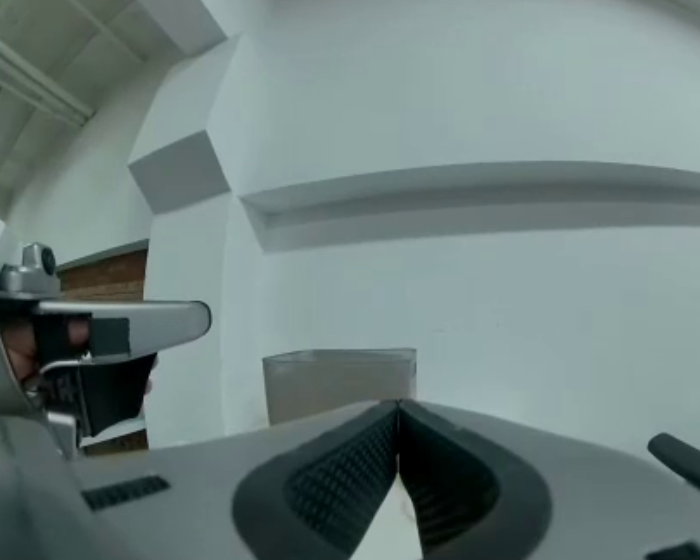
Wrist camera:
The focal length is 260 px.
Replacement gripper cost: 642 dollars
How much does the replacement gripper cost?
The replacement gripper costs 642 dollars.
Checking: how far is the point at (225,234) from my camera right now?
75.8 cm
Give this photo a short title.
Gripper view of a white room
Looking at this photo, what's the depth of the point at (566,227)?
64.2 cm
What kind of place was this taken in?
It was taken indoors, in a room with plain white walls.
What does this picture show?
A gripper with dark, textured fingertips points toward a translucent bin by a white wall, with a hand holding another grey device on the left.
